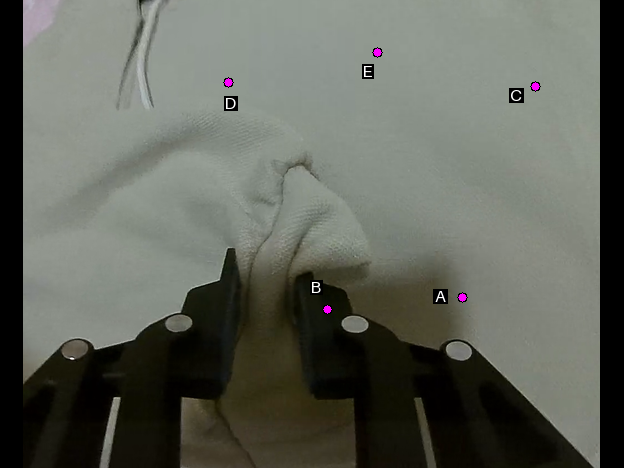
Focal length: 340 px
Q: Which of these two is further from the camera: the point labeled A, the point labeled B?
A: point labeled A
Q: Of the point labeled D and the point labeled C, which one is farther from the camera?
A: point labeled D
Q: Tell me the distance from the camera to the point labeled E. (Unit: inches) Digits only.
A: 6.6
